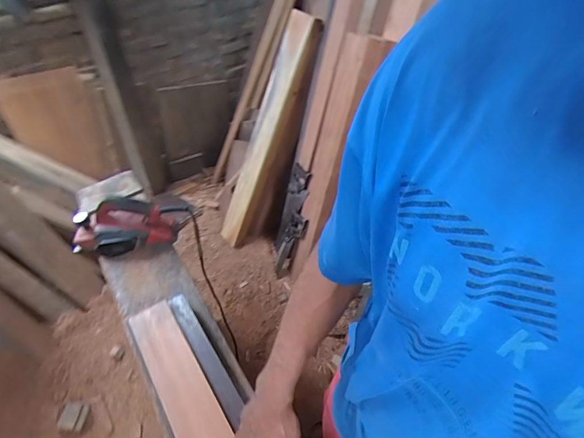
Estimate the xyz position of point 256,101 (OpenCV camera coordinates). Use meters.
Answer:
(-0.186, -0.609, 1.924)

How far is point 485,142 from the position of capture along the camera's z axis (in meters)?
0.198

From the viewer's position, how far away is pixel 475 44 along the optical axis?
200mm

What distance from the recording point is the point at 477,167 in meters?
0.203

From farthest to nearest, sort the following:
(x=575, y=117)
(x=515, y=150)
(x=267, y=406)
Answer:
(x=267, y=406) > (x=515, y=150) > (x=575, y=117)

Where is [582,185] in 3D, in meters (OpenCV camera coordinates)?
(0.131, -0.015, 0.167)

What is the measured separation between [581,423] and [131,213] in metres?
0.940

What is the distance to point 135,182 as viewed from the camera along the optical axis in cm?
116.6

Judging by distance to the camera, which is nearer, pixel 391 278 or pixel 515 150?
pixel 515 150

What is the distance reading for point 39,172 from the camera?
1.410m

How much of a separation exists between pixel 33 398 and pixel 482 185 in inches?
44.89

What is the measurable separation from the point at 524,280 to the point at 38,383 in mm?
1148

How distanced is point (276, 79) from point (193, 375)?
109.0 centimetres

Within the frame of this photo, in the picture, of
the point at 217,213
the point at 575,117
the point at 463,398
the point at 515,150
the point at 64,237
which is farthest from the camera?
the point at 217,213

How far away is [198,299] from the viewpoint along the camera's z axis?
882 mm

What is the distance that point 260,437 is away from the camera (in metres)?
0.484

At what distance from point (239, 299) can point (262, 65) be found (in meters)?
1.219

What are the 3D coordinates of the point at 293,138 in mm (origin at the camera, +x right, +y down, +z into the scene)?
(5, -349, 1597)

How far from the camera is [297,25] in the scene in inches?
50.49

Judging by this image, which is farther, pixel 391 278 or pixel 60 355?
pixel 60 355

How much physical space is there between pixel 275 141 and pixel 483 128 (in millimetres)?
1342

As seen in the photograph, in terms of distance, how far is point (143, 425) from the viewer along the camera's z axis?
2.920 feet

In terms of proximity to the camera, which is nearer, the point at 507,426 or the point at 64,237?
the point at 507,426
